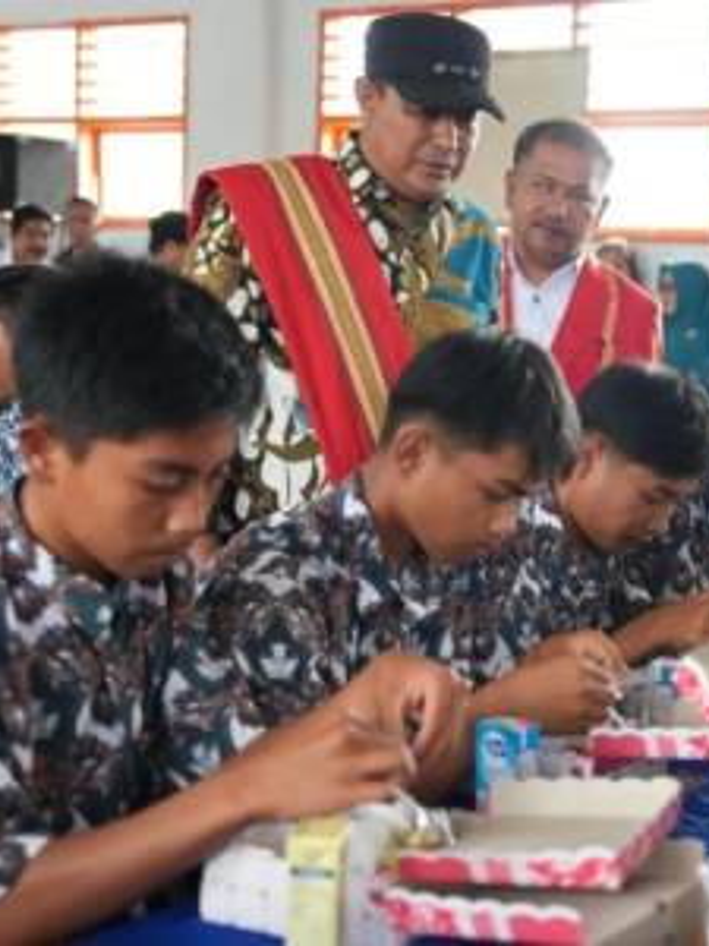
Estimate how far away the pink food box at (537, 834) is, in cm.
114.6
